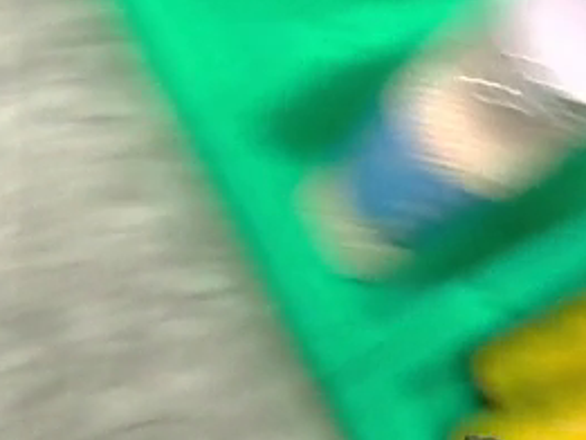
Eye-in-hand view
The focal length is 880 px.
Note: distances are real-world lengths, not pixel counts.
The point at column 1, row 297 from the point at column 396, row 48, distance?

Around 19.1cm.

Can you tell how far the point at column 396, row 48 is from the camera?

Around 38.3cm.

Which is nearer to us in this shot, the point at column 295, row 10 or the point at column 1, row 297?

The point at column 1, row 297.

